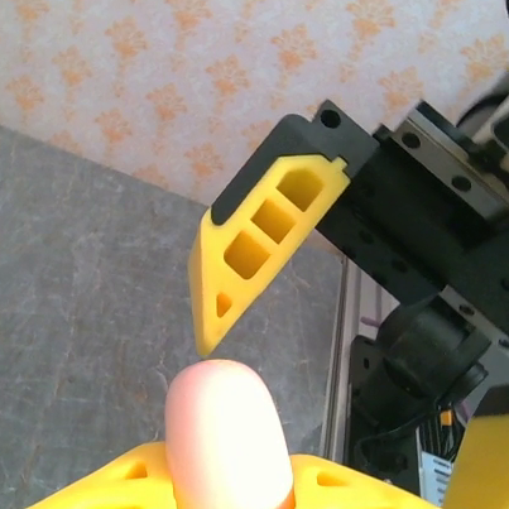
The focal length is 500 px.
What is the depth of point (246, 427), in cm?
7.7
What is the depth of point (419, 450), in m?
0.482
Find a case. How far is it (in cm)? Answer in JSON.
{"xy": [226, 446], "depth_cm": 7.4}
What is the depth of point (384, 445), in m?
0.463
